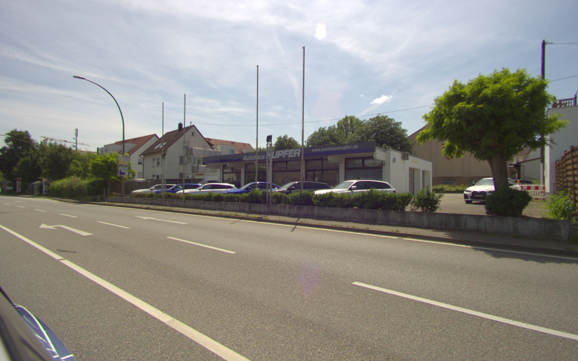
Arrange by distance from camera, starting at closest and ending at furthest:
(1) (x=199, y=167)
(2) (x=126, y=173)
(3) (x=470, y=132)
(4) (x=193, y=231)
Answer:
(3) (x=470, y=132) < (4) (x=193, y=231) < (2) (x=126, y=173) < (1) (x=199, y=167)

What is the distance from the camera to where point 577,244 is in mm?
6418

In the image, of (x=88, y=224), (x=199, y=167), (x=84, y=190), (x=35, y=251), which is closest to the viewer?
(x=35, y=251)

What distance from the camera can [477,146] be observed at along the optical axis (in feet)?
28.6

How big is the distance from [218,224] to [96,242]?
13.6ft

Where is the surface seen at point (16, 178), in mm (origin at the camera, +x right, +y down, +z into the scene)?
(-57640, -447, 63172)

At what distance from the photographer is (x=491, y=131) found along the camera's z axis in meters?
8.03

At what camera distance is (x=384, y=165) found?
22979 millimetres

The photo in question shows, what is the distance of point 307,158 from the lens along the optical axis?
83.8 ft

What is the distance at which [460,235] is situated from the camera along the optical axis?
7.56m

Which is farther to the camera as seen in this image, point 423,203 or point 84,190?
point 84,190

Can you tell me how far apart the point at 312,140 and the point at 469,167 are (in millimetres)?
25280

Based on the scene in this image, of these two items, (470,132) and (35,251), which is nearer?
(35,251)

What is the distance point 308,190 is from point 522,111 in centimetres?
719

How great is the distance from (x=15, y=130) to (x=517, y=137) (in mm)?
90229

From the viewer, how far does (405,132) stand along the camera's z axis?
48.5m

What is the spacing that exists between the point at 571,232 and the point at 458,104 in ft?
12.6

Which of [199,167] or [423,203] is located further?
[199,167]

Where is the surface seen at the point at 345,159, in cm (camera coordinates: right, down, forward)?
(465, -171, 2525)

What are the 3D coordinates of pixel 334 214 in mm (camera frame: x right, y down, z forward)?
(1654, 1216, 11172)

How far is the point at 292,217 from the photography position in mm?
12463

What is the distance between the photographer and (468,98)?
8.14 meters

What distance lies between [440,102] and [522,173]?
5183cm
